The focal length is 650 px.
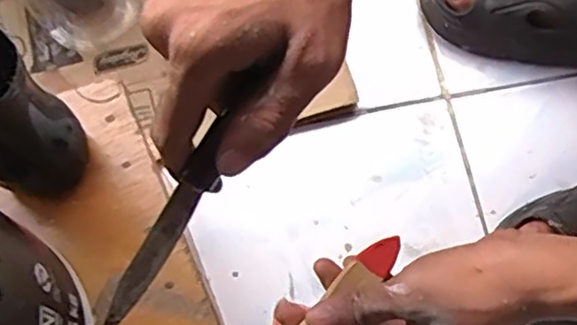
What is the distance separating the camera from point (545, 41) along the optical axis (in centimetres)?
55.4

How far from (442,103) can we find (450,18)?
80 mm

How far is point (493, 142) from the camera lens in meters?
0.56

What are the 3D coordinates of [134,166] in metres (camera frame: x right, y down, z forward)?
(-0.095, 0.004, 0.435)

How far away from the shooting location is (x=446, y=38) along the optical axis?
604 mm

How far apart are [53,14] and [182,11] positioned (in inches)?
16.03

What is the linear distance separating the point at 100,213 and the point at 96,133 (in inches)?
2.21

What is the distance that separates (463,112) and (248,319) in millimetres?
259

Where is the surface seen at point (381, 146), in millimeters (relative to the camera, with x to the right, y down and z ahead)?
(82, -14, 566)

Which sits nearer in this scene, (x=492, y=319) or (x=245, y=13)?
(x=245, y=13)

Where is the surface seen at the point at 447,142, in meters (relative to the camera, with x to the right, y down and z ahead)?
(0.140, -0.018, 0.563)

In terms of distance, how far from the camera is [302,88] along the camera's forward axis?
27.5 cm

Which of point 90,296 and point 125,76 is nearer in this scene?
point 90,296

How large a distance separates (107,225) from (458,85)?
33.1 cm

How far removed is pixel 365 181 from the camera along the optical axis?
0.56 m

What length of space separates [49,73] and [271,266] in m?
0.26

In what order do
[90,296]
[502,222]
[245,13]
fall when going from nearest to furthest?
[245,13] → [90,296] → [502,222]

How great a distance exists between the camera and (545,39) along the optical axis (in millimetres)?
553

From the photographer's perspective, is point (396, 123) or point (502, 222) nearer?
point (502, 222)

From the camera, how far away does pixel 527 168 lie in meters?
0.54

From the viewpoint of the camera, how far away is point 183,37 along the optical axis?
0.26 metres

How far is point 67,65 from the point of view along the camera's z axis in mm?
623

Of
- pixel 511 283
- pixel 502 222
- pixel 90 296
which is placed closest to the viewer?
pixel 511 283
